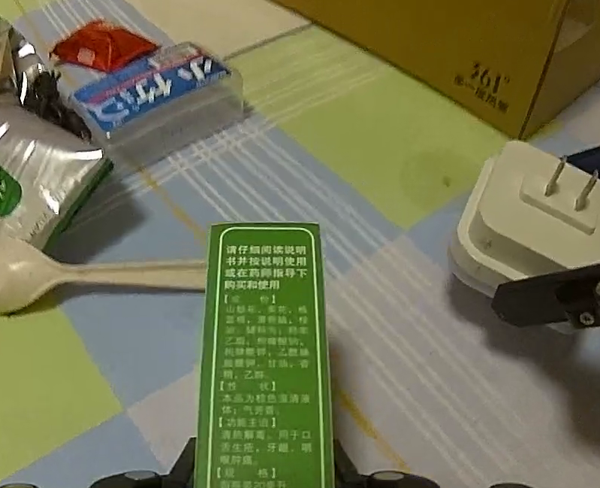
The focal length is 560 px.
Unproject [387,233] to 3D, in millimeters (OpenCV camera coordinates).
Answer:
(41, -5, 259)

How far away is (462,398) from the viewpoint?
20.7 cm

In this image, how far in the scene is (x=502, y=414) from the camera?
7.99 inches

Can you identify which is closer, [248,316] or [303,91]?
[248,316]

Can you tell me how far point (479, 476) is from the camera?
0.187 metres

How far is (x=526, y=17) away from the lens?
252 millimetres

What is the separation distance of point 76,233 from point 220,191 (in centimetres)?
7.3

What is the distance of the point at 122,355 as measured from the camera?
0.214m

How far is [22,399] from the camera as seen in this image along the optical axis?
0.653 ft

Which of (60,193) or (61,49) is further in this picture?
(61,49)

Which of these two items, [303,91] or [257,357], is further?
[303,91]

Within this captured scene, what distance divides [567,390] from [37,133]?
26.0 cm

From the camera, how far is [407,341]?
0.223 meters

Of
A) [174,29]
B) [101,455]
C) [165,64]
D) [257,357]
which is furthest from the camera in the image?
[174,29]

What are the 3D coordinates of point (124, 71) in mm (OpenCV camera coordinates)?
(-95, -97, 289)

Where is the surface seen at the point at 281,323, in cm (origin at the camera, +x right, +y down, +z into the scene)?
(-0.4, 1.9, 13.3)

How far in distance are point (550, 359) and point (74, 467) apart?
7.77 inches

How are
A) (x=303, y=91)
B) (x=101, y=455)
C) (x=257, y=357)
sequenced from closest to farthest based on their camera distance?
(x=257, y=357)
(x=101, y=455)
(x=303, y=91)

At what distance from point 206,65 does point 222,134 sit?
4.0 cm

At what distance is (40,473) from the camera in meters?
0.181

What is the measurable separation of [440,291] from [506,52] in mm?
138

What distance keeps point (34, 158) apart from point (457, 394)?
0.207 metres

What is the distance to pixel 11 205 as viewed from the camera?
0.227 m
